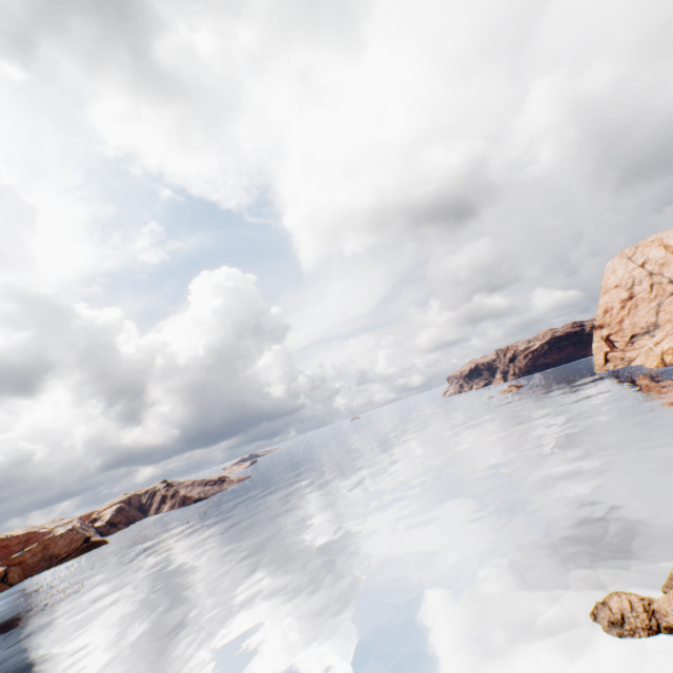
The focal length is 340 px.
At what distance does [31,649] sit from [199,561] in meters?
16.8

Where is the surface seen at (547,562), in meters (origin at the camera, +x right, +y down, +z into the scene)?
(12.35, 13.21, 19.70)

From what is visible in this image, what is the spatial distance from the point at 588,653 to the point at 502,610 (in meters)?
4.41

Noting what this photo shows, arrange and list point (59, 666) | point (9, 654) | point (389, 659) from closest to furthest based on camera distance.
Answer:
1. point (389, 659)
2. point (59, 666)
3. point (9, 654)

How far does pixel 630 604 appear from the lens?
558 inches

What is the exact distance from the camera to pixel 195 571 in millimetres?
41125

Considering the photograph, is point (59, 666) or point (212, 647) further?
point (59, 666)

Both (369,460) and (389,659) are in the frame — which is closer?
(389,659)

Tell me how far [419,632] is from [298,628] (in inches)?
343

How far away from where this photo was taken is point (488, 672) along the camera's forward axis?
1405cm

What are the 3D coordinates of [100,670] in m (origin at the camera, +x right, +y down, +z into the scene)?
(-17.91, 25.33, 25.53)

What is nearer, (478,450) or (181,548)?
(478,450)

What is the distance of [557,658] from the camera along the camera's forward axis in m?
13.6

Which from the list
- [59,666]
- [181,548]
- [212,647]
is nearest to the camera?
[212,647]

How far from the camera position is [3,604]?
6144 centimetres

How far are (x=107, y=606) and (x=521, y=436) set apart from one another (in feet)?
189

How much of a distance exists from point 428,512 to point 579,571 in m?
16.7

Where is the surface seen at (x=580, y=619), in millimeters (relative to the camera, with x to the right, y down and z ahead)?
(10915, 12653, 15023)

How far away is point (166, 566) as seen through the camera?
4800 centimetres

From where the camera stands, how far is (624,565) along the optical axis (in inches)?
683

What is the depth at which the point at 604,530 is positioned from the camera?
20.8 m

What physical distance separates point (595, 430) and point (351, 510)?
102 feet

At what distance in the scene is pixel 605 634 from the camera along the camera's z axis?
13914 mm
